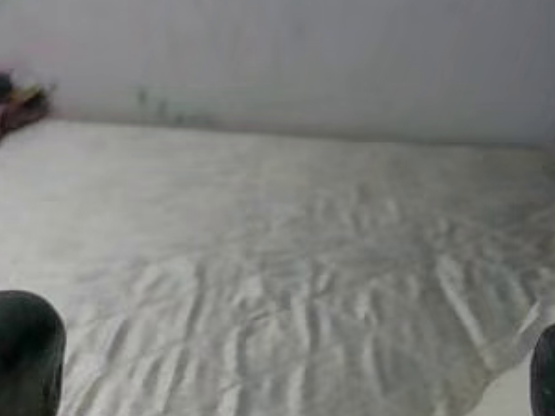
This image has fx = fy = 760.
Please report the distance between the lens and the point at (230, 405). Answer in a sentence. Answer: The camera sees the point at (230, 405) at a depth of 735 millimetres.
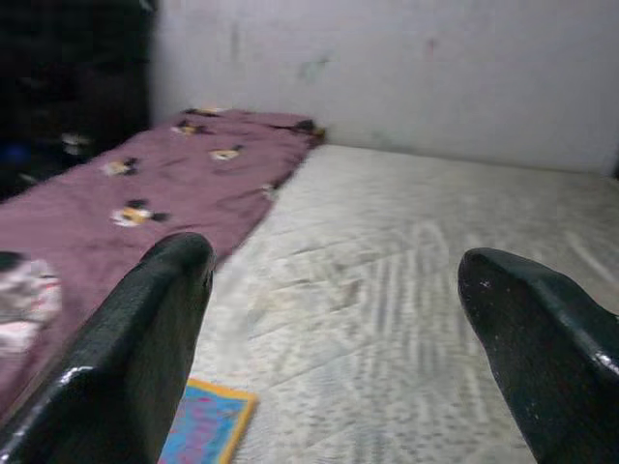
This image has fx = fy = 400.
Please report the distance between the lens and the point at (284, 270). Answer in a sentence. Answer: The camera sees the point at (284, 270) at a depth of 791 millimetres.
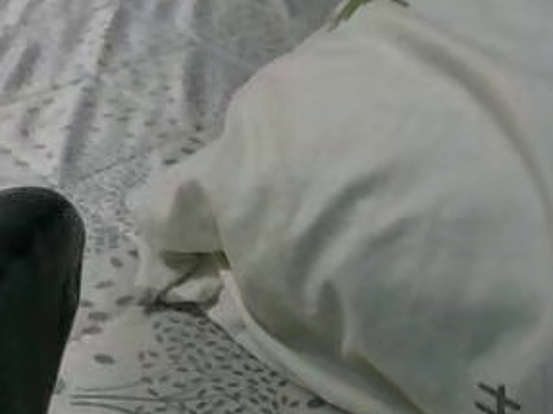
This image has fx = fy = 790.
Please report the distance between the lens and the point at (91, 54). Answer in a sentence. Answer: The camera sees the point at (91, 54) at a depth of 587 millimetres.
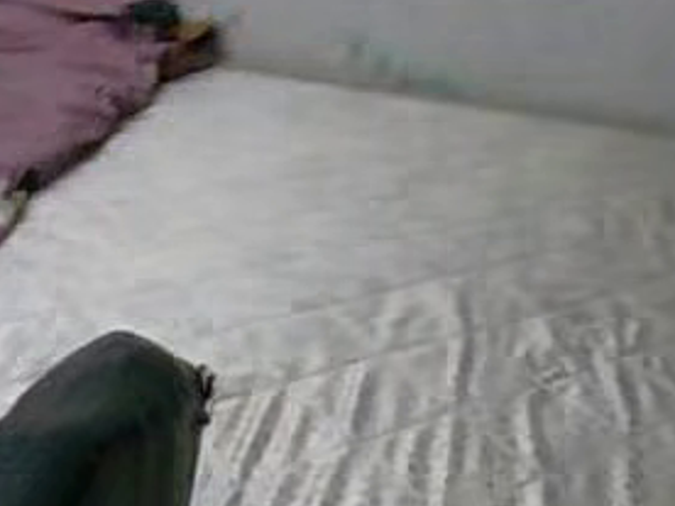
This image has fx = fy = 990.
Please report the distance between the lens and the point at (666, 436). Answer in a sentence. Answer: The camera sees the point at (666, 436) at a depth of 774 millimetres.
